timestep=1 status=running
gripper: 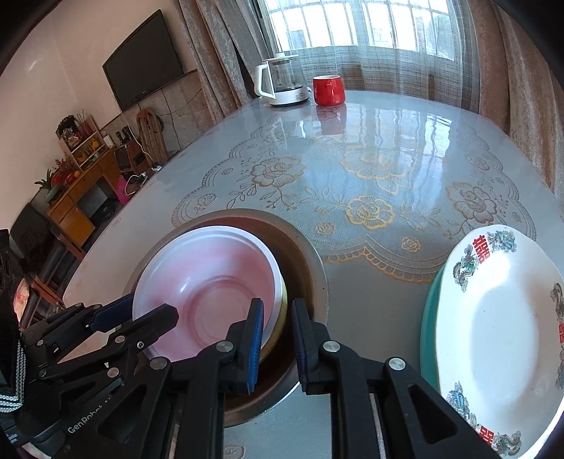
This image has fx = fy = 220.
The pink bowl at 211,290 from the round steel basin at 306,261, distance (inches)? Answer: I get 3.9 inches.
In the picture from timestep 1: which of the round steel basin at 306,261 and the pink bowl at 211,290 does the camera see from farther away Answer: The pink bowl sits farther back.
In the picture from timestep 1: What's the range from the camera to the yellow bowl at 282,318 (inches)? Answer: 4.6 inches or so.
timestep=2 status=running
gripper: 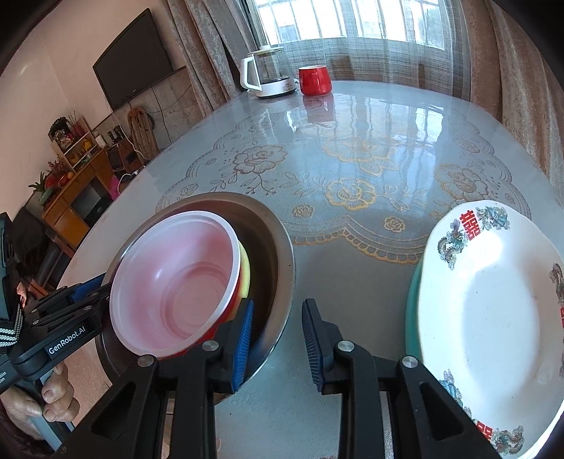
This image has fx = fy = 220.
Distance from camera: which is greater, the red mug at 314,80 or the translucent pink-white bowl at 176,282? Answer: I think the red mug.
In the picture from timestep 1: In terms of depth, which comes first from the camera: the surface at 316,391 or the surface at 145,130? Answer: the surface at 316,391
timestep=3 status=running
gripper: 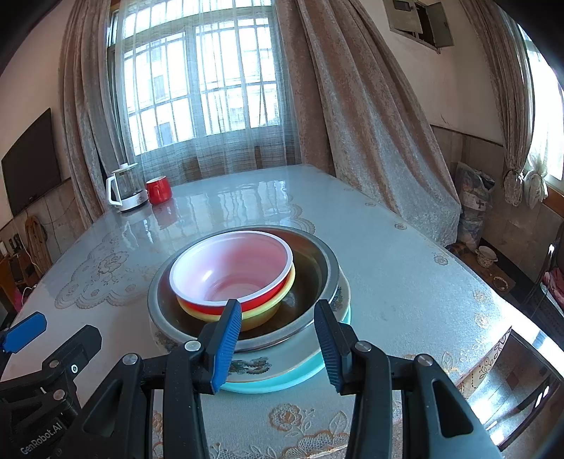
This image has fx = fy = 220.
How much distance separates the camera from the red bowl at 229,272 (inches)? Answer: It's 9.5 inches away.
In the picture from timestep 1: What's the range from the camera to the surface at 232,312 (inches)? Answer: About 6.9 inches from the camera.
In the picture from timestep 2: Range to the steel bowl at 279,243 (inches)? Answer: About 5.4 inches from the camera.
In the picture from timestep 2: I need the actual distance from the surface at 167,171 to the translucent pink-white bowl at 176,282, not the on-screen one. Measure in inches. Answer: I get 12.1 inches.
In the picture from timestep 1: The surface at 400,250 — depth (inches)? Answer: It's 7.4 inches away.
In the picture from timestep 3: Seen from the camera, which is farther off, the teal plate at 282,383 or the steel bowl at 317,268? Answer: The steel bowl is farther.
